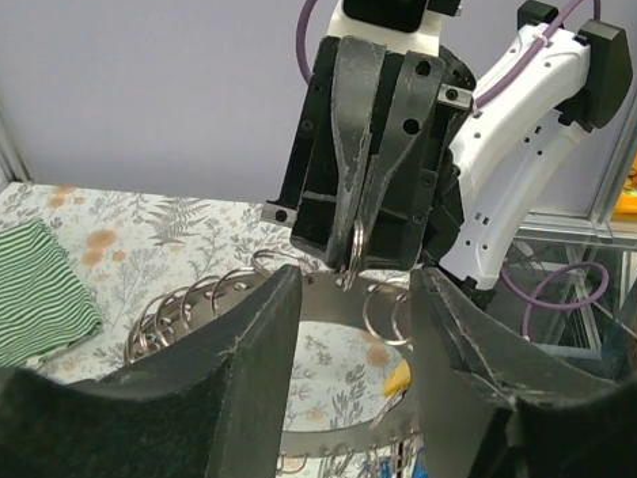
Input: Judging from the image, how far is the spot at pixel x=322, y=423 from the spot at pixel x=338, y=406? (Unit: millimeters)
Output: around 27 mm
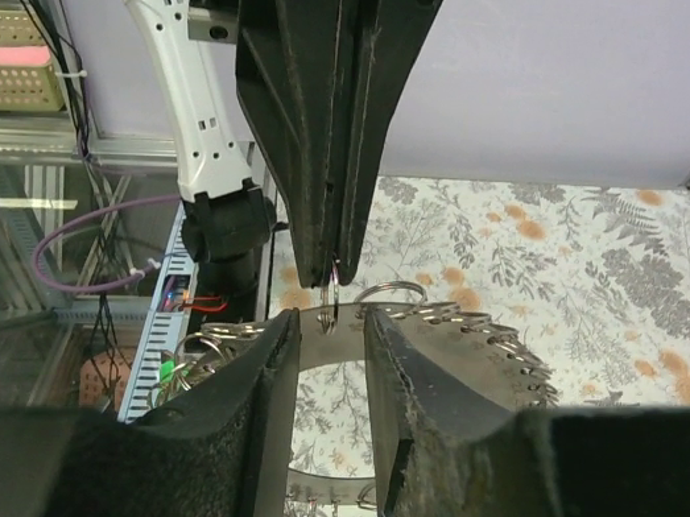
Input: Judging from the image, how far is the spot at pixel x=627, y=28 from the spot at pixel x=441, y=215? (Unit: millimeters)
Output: around 361 mm
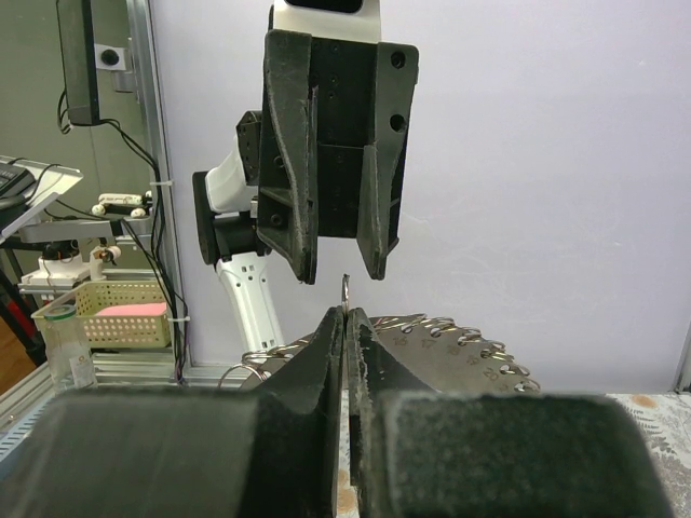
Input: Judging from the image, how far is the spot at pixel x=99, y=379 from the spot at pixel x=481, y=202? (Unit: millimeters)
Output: around 793 mm
